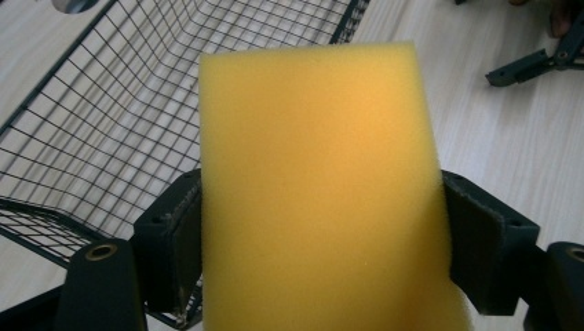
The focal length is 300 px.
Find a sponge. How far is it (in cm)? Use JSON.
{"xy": [327, 244], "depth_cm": 7.8}
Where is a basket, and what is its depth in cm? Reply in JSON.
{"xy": [99, 131], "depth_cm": 23.7}
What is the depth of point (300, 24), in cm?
28.0
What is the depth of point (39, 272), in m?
0.215
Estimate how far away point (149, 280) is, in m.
0.067
